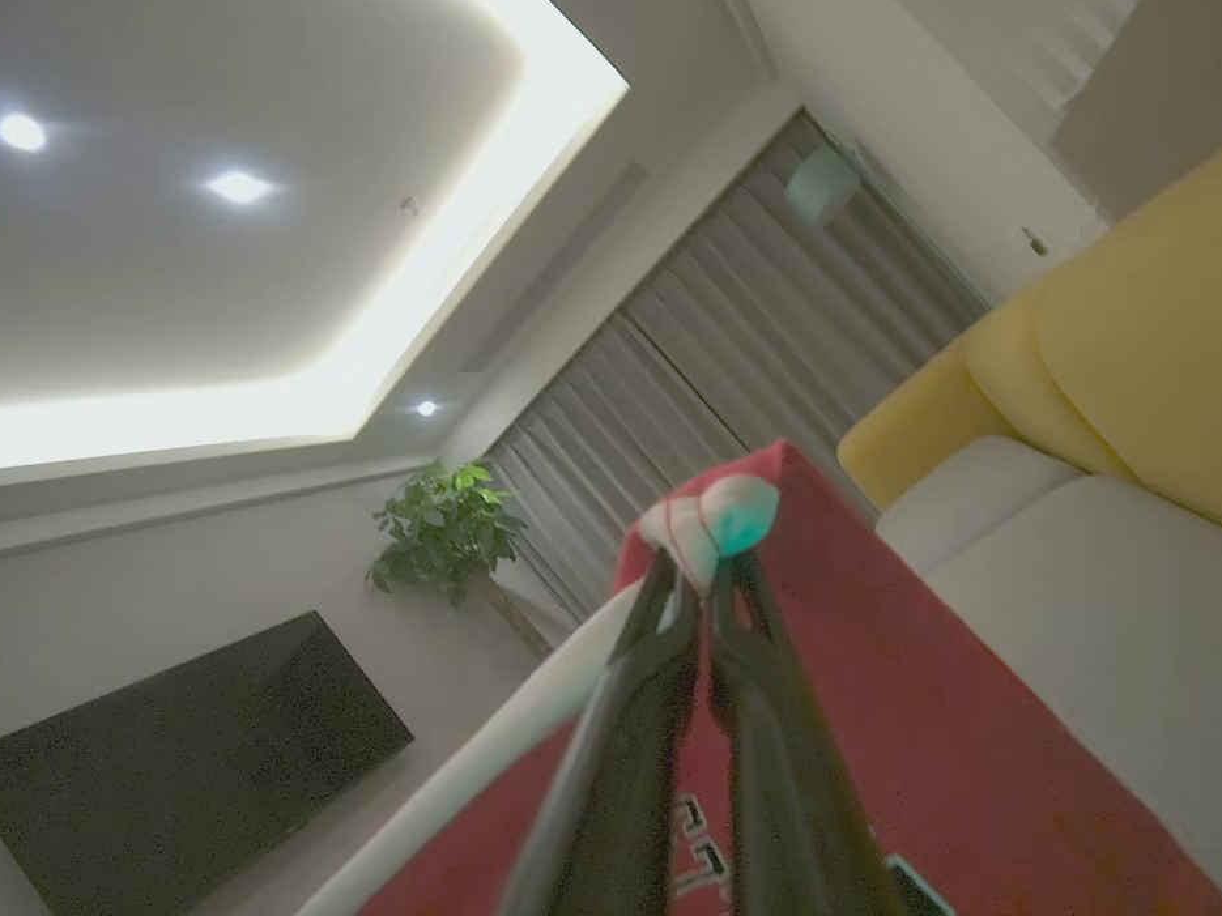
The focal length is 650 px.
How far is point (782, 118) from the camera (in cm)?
301.6
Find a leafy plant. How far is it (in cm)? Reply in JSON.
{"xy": [445, 519], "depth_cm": 311.6}
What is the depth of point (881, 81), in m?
1.81
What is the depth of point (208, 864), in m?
1.83
